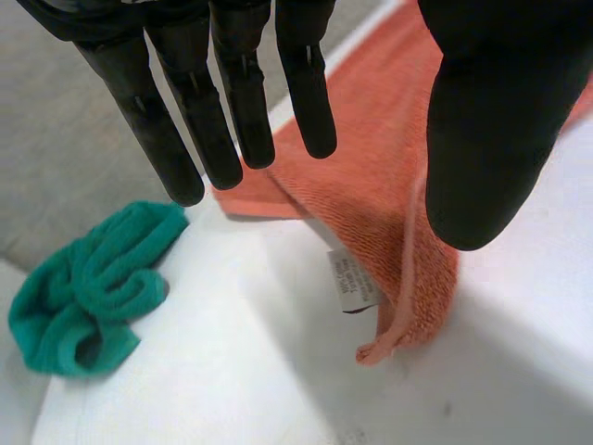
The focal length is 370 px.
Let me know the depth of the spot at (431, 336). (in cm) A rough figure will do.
16 centimetres
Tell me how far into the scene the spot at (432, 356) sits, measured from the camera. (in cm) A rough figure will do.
16 centimetres
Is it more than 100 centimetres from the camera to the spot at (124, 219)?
No
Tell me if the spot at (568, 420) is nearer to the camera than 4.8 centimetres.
No
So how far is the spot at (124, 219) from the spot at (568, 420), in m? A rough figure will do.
0.46 metres
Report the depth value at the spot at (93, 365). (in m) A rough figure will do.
0.35 metres
